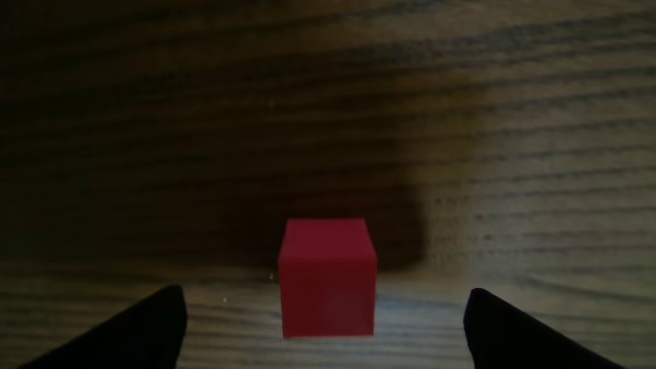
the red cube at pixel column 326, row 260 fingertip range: 2.0cm
